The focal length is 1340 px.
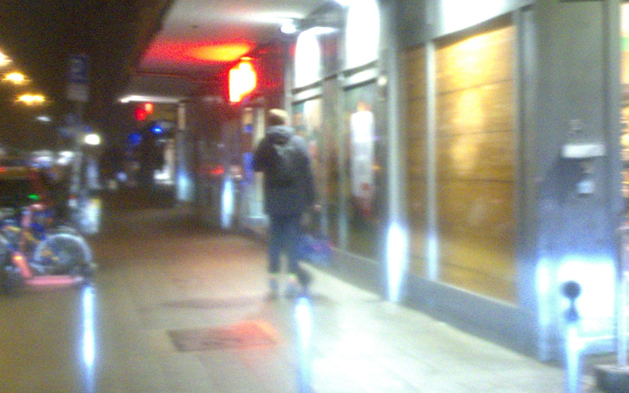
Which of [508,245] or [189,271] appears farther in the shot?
[189,271]

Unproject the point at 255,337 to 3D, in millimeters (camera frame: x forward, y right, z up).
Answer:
(11362, -498, -1189)

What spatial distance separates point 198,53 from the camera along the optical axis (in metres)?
24.5

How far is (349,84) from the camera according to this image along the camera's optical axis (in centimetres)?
1602

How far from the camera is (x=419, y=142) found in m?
13.0

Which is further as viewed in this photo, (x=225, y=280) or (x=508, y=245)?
(x=225, y=280)

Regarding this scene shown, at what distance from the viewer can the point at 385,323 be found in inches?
476

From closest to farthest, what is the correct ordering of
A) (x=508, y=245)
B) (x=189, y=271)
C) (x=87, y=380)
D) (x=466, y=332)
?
(x=87, y=380)
(x=508, y=245)
(x=466, y=332)
(x=189, y=271)

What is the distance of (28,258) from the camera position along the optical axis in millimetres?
16174

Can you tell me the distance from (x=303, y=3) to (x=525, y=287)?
7.69m

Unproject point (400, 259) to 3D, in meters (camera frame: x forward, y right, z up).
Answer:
(13.14, 0.84, -0.61)

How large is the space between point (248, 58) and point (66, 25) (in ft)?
20.1

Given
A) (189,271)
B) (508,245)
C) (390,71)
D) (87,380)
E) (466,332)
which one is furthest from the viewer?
(189,271)

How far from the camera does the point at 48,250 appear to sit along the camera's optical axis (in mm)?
17457

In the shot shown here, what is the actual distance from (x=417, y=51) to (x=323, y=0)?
3.91m

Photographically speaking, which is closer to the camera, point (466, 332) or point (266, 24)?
point (466, 332)

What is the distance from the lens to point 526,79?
9477mm

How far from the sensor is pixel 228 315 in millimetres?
13320

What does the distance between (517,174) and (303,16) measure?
882 centimetres

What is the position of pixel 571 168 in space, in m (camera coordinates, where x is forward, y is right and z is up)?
(9.08, 1.73, 0.19)

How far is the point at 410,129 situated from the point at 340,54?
156 inches

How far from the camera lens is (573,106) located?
9070mm

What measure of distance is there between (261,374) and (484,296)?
222 centimetres
